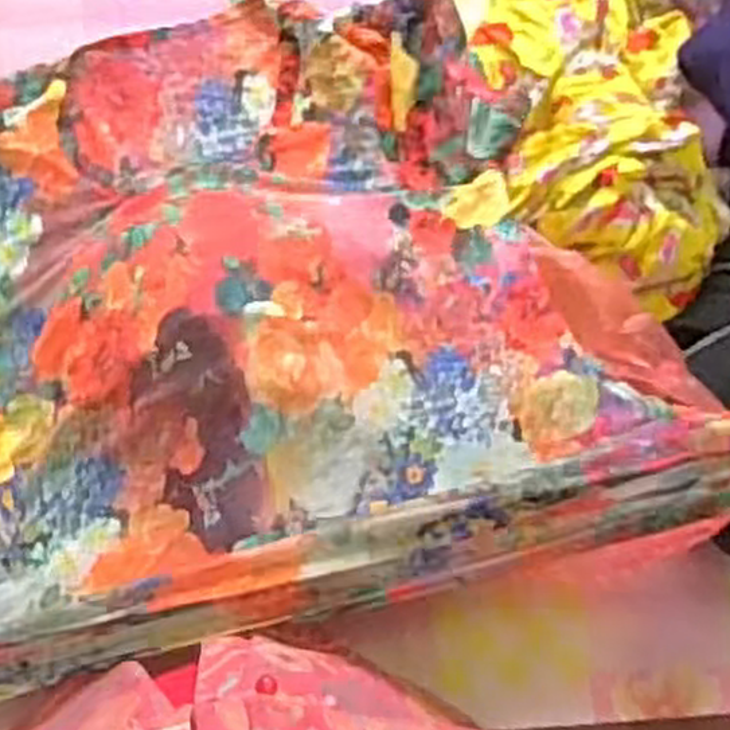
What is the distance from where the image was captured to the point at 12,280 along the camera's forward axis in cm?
72.6

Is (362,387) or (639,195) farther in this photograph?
(639,195)

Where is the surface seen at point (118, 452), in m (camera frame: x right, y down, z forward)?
(-0.161, 0.057, 0.657)

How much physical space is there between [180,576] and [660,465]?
0.782 feet

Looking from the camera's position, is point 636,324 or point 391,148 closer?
point 636,324

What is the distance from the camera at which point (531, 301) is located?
26.71 inches

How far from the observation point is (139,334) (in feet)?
2.194

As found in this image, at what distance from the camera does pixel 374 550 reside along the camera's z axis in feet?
1.656

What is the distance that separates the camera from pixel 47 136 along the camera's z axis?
29.65 inches

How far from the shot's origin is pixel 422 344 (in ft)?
2.253

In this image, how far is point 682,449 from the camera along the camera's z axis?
512 millimetres

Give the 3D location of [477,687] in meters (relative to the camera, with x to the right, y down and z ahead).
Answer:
(0.078, 0.225, 0.709)

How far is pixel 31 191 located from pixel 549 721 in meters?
0.527

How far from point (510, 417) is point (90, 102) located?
0.388 meters

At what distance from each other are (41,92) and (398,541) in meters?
0.458

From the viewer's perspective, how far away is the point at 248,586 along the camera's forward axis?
501mm

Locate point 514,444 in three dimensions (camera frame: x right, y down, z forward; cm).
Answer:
(8.5, 4.8, 61.0)

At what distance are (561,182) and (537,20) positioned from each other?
5.30 inches

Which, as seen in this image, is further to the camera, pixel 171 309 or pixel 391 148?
pixel 391 148

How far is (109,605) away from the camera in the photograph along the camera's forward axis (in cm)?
49.6

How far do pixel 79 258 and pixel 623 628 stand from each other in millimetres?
453
